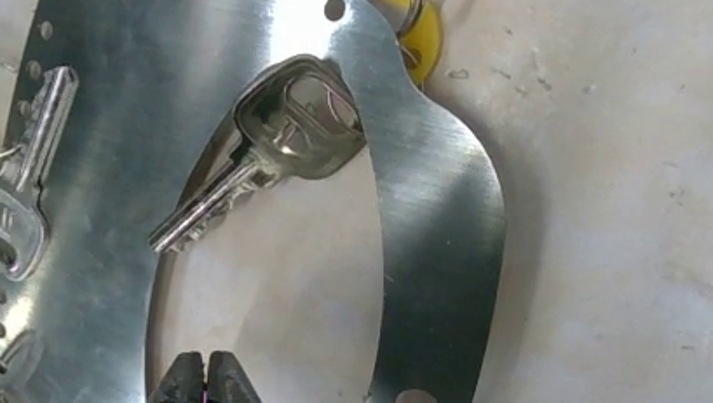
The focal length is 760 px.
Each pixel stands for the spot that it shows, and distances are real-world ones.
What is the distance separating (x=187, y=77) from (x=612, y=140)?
0.08 meters

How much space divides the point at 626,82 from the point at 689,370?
0.162 ft

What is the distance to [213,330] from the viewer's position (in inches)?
6.41

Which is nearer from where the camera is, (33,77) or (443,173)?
(443,173)

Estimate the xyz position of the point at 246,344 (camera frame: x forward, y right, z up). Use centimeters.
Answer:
(16.0, -2.4, -3.1)

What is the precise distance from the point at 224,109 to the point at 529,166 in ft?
0.19

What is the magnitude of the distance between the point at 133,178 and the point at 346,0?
6.0cm

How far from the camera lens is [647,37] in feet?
0.43

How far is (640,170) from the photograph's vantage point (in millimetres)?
135

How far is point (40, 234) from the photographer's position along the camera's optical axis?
0.565ft

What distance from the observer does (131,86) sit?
157mm

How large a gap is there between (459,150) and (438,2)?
0.03 metres

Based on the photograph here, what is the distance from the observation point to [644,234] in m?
0.14

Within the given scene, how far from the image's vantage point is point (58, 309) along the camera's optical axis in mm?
173

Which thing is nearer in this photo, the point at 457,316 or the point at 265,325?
the point at 457,316

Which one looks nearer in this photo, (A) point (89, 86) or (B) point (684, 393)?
(B) point (684, 393)

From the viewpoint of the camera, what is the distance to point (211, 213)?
0.16 m

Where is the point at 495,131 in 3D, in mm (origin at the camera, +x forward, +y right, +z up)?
(141, 24, 12)

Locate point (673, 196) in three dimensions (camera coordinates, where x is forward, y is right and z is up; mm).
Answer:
(134, 51, 0)

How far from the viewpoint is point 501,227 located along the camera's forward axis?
0.14 metres

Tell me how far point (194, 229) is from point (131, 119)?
2.7 cm
